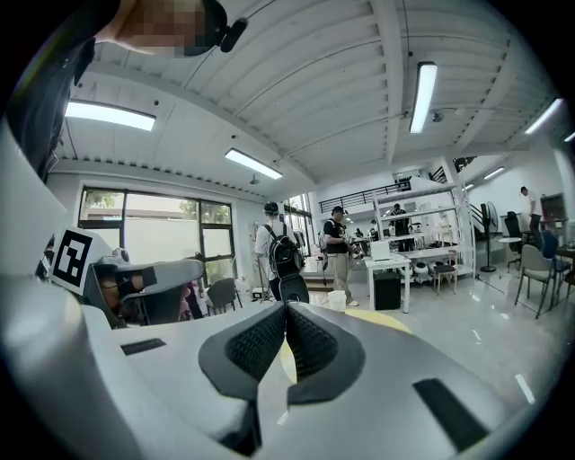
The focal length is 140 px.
**Question:** Distance from the spot at (230, 160) to the table seen at (388, 321)?
**Answer:** 3.00 metres

**Question:** If I'm looking through this camera, how far away is the table seen at (388, 321)?
**Answer:** 0.53 metres

**Question:** Now find how far the spot at (252, 275) is from the spot at (352, 144).
**Answer:** 3.89 metres

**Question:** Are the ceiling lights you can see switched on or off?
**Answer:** The ceiling lights are switched on.

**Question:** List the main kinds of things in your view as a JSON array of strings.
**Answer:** ["people", "backpack", "chairs", "tables", "shelves", "fan", "windows", "ceiling lights", "black and white marker"]

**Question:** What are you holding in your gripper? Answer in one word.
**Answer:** Nothing

**Question:** What's the distance to the spot at (238, 179) from the camera position?
**Answer:** 3.05 metres

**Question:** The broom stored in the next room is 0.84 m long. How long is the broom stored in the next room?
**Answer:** The broom is 0.84 m long.

